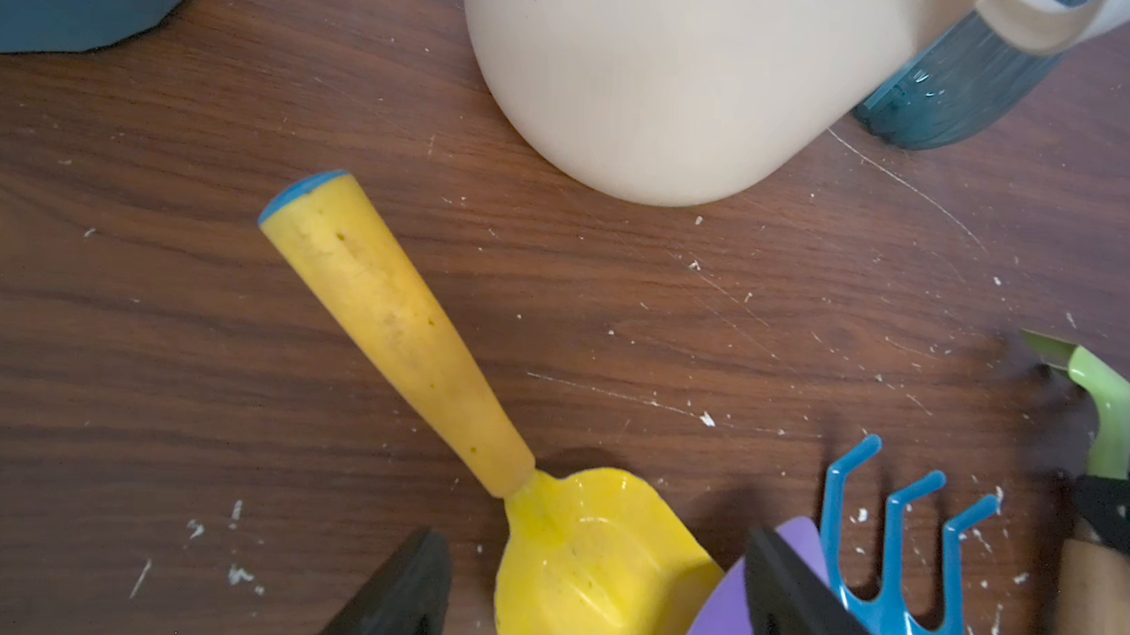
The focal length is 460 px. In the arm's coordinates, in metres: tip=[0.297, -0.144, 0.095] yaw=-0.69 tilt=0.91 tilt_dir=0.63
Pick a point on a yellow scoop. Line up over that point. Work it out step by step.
Yellow scoop: at (594, 563)
Spot straight below the gripper: (530, 516)
Error right in the picture ~ 0.023 m
Error up in the picture ~ -0.014 m
Picture right, in the arm's axes = (cos(yaw), sin(yaw)) = (cos(-0.69), sin(-0.69)) = (0.771, -0.637)
Picture up, in the arm's axes = (-sin(yaw), cos(yaw)) = (0.637, 0.771)
Move = error right * picture right + error up * picture up = 0.023 * (0.771, -0.637) + (-0.014) * (0.637, 0.771) = (0.009, -0.025) m
New position = tip + move = (0.297, -0.144) + (0.009, -0.025) = (0.306, -0.169) m
Length of the move = sqrt(0.009**2 + (-0.025)**2) = 0.027 m
Lined up to begin with (within 0.02 m)? 0.027 >= 0.02, so no
